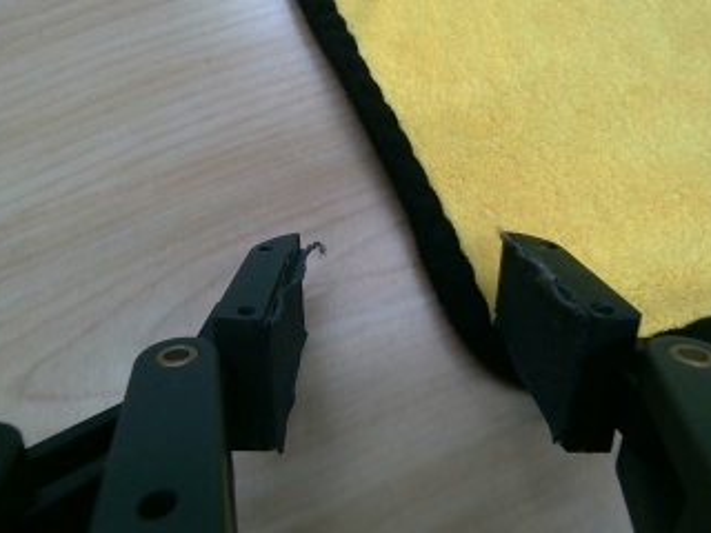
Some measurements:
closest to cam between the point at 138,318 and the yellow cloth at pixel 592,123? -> point at 138,318
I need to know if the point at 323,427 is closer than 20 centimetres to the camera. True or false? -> True
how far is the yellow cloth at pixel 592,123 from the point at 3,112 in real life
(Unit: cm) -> 17
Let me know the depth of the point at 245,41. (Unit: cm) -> 15
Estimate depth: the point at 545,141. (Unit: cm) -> 13
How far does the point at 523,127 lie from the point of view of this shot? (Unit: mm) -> 134
